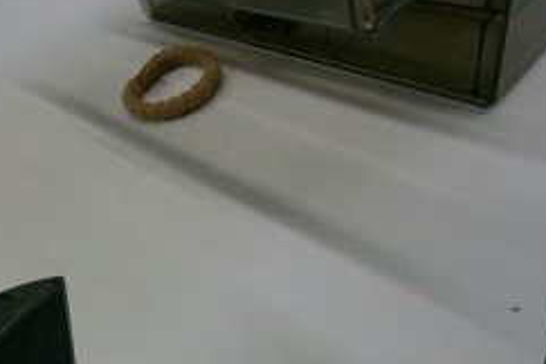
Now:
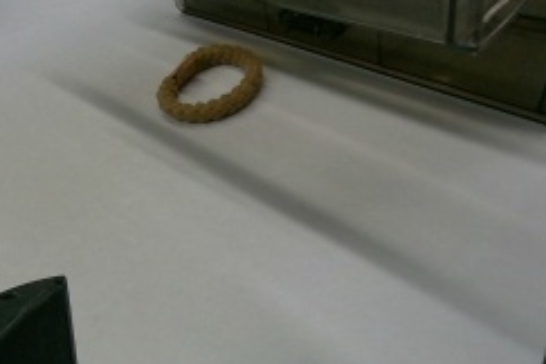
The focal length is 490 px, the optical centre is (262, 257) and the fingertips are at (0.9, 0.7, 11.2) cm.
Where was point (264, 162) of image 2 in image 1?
[220, 154]
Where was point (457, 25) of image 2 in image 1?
[357, 11]
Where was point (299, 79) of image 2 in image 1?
[256, 75]
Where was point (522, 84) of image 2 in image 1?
[456, 69]
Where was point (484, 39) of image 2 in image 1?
[383, 22]
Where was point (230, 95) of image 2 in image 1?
[189, 92]
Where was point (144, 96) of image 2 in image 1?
[111, 99]
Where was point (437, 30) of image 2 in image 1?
[340, 16]
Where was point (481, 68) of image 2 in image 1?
[420, 56]
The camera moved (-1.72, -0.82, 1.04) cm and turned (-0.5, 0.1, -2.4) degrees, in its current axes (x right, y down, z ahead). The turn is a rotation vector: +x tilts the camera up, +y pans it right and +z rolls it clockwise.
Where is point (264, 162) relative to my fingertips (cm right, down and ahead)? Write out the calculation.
In image 1: (220, 154)
Lens distortion: small
Corrected for the turn = (220, 154) rotated by (0.5, -0.1, 2.4) degrees = (224, 148)
Parallax in x = 224 − 264 = -40 px
Pixels from centre = 224 − 262 = -38 px
Depth = (focal length × move right − pixels from centre × move ahead) / parallax = (490 × (-1.72) − (-38) × 1.04) / (-40) = (-842.8 − (-39.52)) / (-40) = -803.28 / (-40) = 20.1 cm
Right of the camera = (x − centre x) × depth / focal length = (264 − 262) × 20.1 / 490 = 0.1 cm
Down from the camera = (y − centre y) × depth / focal length = (162 − 257) × 20.1 / 490 = -3.9 cm
Offset = (right, down, depth) − fingertips = (0.1, -3.9, 20.1) − (0.9, 0.7, 11.2) = (-0.8, -4.6, 8.9) cm
Would the fingertips close on that exact spot? no
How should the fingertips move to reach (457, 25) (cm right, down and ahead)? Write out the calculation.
In image 1: (357, 11)
Lens distortion: small
Corrected for the turn = (357, 11) rotated by (0.5, -0.1, 2.4) degrees = (367, 10)
Parallax in x = 367 − 457 = -90 px
Pixels from centre = 367 − 262 = 105 px
Depth = (focal length × move right − pixels from centre × move ahead) / parallax = (490 × (-1.72) − 105 × 1.04) / (-90) = (-842.8 − 109.2) / (-90) = -952 / (-90) = 10.6 cm
Right of the camera = (x − centre x) × depth / focal length = (457 − 262) × 10.6 / 490 = 4.2 cm
Down from the camera = (y − centre y) × depth / focal length = (25 − 257) × 10.6 / 490 = -5.0 cm
Offset = (right, down, depth) − fingertips = (4.2, -5.0, 10.6) − (0.9, 0.7, 11.2) = (3.3, -5.7, -0.6) cm
Would the fingertips close on that exact spot? no
